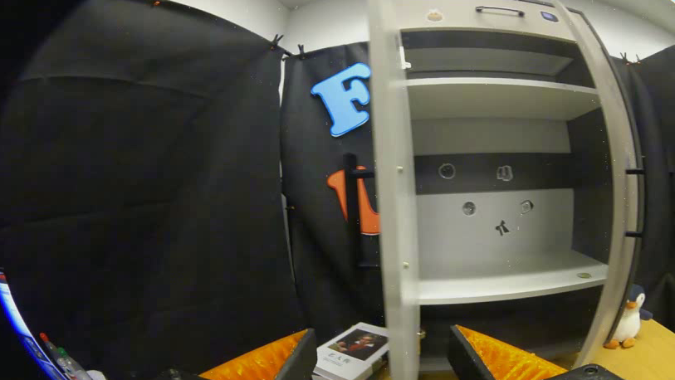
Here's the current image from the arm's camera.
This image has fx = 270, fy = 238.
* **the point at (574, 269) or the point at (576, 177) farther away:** The point at (576, 177).
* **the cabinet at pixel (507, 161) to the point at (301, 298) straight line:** 104 cm.
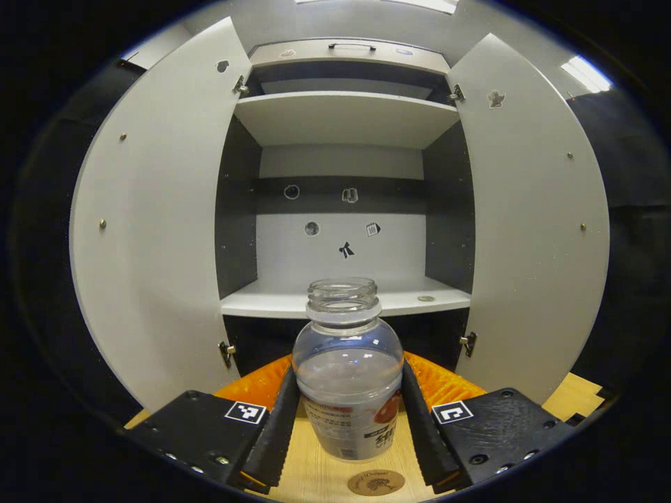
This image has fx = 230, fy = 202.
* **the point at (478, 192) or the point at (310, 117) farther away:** The point at (310, 117).
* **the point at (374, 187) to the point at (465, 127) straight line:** 31 cm.
